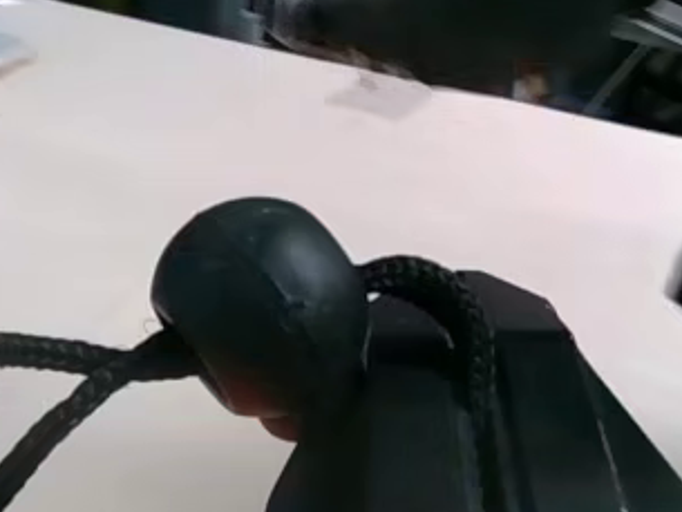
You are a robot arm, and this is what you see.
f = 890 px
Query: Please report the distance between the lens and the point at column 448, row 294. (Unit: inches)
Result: The distance from the camera to the point at column 448, row 294 is 3.2 in.
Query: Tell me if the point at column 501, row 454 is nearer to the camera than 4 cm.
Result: no
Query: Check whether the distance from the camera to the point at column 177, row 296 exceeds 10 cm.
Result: no
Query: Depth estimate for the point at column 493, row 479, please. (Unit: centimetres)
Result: From where the picture was taken, the point at column 493, row 479 is about 6.5 cm away.
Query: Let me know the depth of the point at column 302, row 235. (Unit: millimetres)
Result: The z-distance from the camera to the point at column 302, row 235 is 80 mm.
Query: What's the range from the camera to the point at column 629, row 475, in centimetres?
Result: Looking through the camera, the point at column 629, row 475 is about 6.4 cm away.
